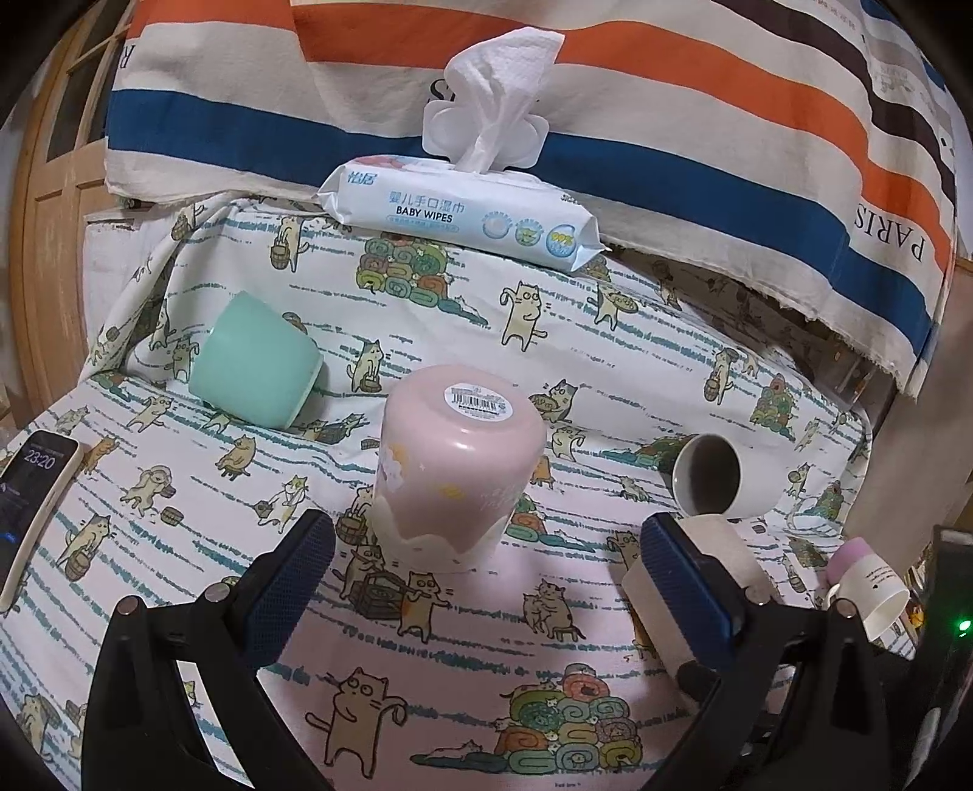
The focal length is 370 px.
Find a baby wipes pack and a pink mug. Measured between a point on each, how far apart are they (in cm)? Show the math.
Baby wipes pack: at (463, 213), depth ≈ 23.6 cm
Pink mug: at (457, 463), depth ≈ 15.8 cm
Offset across the image ≈ 15.9 cm
Depth offset = 23.6 − 15.8 = 7.8 cm
Distance = √(offset across the image² + depth offset²) = √(15.9² + 7.8²) = 17.7 cm
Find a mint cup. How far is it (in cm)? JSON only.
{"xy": [256, 365], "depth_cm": 22.8}
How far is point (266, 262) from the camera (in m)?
0.255
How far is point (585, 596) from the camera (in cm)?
20.2
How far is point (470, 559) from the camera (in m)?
0.193
